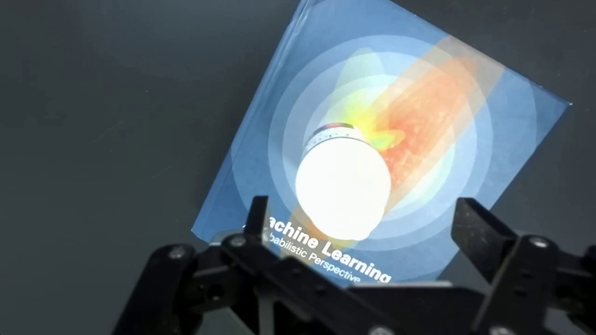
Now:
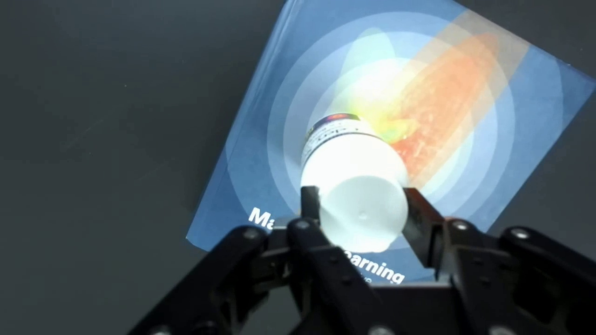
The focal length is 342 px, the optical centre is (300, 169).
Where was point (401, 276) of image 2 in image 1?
[388, 277]
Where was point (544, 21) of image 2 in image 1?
[523, 47]
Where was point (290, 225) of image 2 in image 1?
on the gripper
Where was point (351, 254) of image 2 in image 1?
[341, 253]
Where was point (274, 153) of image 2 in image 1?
[275, 155]
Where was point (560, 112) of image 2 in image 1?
[534, 129]
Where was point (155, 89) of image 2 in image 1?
[171, 95]
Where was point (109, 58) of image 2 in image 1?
[132, 66]
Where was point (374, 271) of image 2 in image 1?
[363, 270]
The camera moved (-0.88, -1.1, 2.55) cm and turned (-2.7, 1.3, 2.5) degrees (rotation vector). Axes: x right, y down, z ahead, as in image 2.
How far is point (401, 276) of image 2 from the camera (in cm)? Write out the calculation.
Same point in image 1: (388, 277)
Lens distortion: small
Without the rotation = (388, 277) rotated by (2.7, -1.3, -2.5) degrees = (383, 255)
Shift in y = 255 − 276 = -21 px
Pixels from centre = 255 − 169 = 86 px
Depth = (focal length × move down − pixels from centre × move ahead) ÷ shift = (342 × (-1.1) − 86 × 2.55) ÷ (-21) = (-376.2 − 219.3) ÷ (-21) = -595.5 ÷ (-21) = 28.4 cm
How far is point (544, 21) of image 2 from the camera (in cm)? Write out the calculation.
Same point in image 1: (523, 47)
Lens distortion: small
Without the rotation = (523, 47) rotated by (2.7, -1.3, -2.5) degrees = (510, 21)
Shift in x = 510 − 544 = -34 px
Pixels from centre = 510 − 300 = 210 px
Depth = (focal length × move right − pixels from centre × move ahead) ÷ shift = (342 × (-0.88) − 210 × 2.55) ÷ (-34) = (-300.96 − 535.5) ÷ (-34) = -836.46 ÷ (-34) = 24.6 cm
